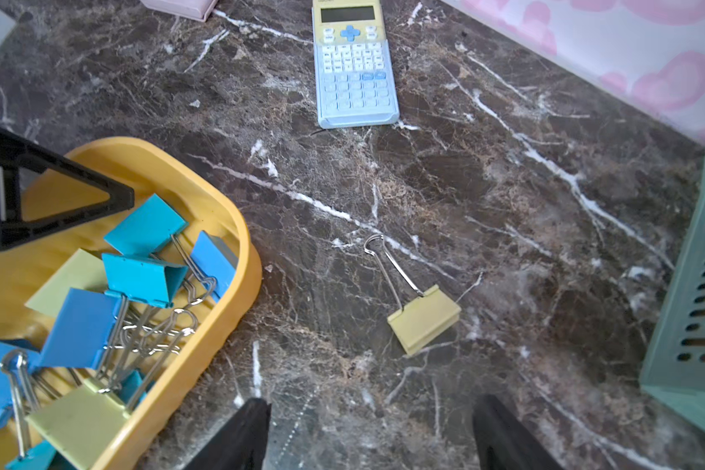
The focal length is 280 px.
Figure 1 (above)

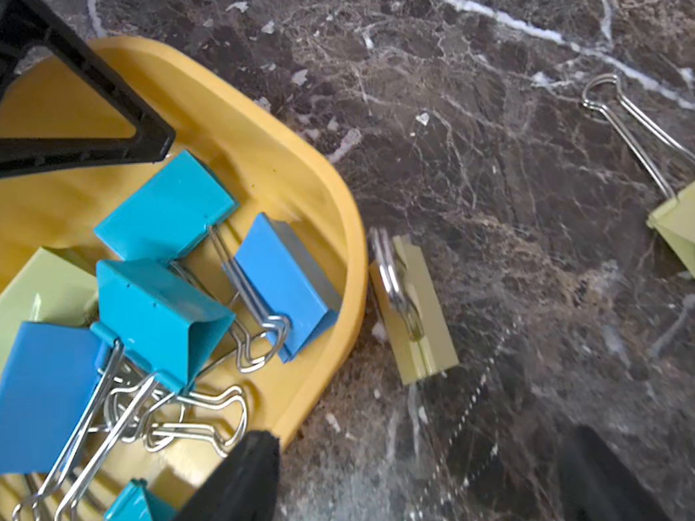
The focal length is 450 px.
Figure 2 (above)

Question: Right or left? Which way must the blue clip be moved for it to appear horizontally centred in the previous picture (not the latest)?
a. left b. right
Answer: b. right

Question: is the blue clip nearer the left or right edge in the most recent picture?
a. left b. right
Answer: a. left

